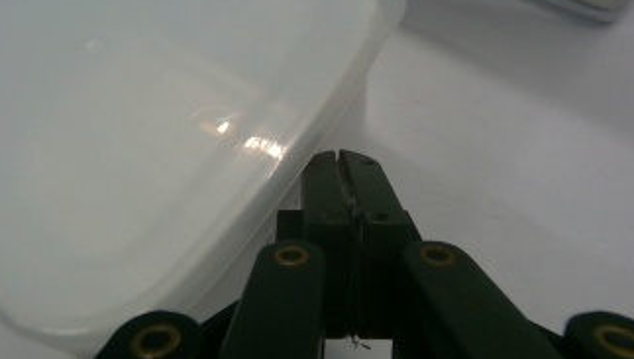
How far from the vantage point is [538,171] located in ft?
0.488

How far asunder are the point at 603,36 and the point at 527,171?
0.067 m

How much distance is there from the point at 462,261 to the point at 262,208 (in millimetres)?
93

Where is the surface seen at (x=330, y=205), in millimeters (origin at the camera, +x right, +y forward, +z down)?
(3, 87, 5)

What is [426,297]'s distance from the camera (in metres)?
0.063

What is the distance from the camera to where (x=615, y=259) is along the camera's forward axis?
0.135 meters

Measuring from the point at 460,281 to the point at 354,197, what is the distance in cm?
3.0

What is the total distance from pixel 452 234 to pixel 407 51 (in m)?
0.076

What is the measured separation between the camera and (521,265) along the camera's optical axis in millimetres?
138

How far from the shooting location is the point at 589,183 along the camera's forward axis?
0.476 feet

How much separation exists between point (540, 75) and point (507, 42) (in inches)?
0.75

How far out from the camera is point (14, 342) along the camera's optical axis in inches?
5.78

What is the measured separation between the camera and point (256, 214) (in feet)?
0.501

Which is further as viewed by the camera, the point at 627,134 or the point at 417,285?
the point at 627,134

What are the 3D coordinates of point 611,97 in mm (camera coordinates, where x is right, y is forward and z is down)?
(106, 156, -30)

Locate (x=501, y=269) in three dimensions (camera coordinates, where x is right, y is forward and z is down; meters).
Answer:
(0.058, 0.138, 0.028)

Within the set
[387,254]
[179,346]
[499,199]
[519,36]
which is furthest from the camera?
[519,36]

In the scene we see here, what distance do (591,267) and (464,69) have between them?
0.269 ft

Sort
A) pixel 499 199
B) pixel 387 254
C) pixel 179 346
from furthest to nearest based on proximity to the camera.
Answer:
pixel 499 199 > pixel 387 254 > pixel 179 346

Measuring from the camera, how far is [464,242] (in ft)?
0.468

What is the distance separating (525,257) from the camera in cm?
13.9

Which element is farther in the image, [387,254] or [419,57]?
[419,57]
